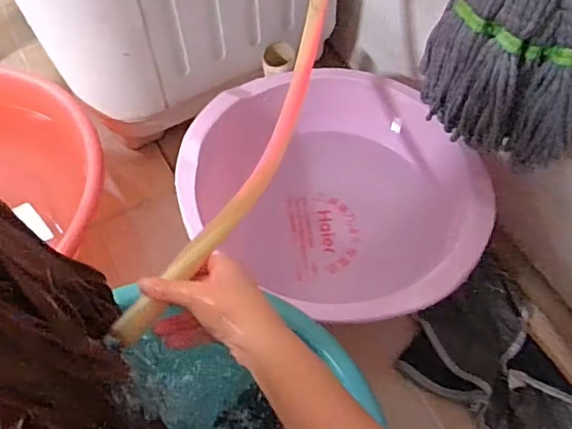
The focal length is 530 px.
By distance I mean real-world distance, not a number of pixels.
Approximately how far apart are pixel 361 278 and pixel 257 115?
0.899ft

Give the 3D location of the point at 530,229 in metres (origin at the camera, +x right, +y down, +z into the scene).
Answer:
(0.331, 0.021, 0.731)

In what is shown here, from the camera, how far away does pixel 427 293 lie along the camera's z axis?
0.620m

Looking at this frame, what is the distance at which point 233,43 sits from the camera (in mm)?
795

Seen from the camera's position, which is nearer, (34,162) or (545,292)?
(545,292)

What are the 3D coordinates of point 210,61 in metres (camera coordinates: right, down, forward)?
(-0.112, -0.226, 0.798)

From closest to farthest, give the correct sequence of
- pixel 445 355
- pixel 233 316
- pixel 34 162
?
pixel 233 316
pixel 445 355
pixel 34 162

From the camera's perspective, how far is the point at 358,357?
76.5 centimetres

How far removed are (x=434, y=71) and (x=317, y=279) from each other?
331mm

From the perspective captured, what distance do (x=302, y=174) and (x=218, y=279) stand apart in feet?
1.484

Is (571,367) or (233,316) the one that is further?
(571,367)

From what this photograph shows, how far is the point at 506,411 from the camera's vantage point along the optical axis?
682 millimetres

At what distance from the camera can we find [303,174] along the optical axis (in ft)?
2.798

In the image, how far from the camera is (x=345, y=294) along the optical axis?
2.460 feet

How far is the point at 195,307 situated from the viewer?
40.0 centimetres

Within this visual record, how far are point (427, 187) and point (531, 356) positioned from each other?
269 millimetres

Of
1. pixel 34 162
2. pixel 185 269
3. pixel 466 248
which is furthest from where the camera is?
pixel 34 162

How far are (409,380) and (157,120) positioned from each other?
53.3 cm

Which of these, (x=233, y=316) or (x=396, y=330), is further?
(x=396, y=330)

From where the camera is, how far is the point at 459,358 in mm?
715

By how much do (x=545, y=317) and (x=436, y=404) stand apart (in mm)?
207

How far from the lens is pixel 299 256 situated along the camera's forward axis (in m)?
0.808

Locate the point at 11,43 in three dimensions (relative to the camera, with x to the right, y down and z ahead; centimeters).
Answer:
(-56.4, -35.2, 109.8)
